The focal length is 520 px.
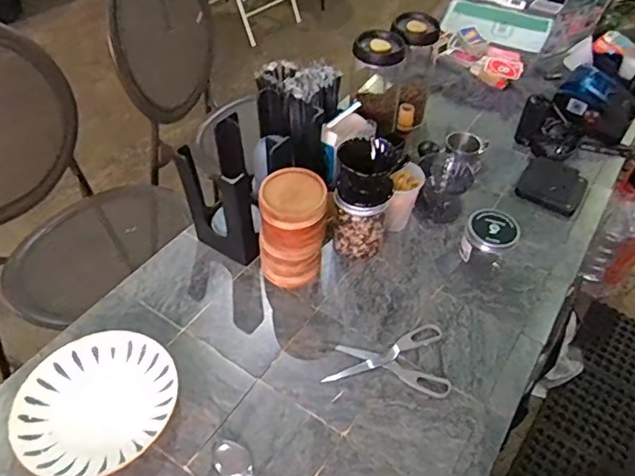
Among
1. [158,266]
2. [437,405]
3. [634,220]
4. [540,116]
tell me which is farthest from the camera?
[634,220]

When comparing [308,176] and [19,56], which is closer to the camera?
[308,176]

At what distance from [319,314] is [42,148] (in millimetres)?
856

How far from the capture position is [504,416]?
29.20 inches

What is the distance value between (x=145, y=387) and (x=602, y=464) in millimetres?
1625

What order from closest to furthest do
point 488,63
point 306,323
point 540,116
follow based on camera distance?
point 306,323 < point 540,116 < point 488,63

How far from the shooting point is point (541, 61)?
56.22 inches

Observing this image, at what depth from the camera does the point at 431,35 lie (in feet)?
3.511

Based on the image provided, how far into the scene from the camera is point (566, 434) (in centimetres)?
173.9

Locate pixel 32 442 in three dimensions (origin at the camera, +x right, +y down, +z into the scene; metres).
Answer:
(-0.367, 0.265, 0.703)

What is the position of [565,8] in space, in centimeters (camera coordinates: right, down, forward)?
(67.7, -62.6, 136.6)

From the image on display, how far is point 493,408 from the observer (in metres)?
0.750

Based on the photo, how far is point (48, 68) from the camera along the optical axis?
1207mm

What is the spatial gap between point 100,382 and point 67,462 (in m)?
0.115

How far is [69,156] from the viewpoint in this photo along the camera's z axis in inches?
52.88

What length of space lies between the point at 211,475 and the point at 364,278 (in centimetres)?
39.0

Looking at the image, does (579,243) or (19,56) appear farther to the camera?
(19,56)

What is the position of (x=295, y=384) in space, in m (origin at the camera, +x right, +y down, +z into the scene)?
(-0.032, 0.217, 0.770)

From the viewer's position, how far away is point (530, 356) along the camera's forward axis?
0.816 metres

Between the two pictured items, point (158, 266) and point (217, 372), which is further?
point (158, 266)

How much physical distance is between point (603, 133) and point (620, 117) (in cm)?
5.8

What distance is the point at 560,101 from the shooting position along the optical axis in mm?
1225

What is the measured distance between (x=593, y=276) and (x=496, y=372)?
154.8cm
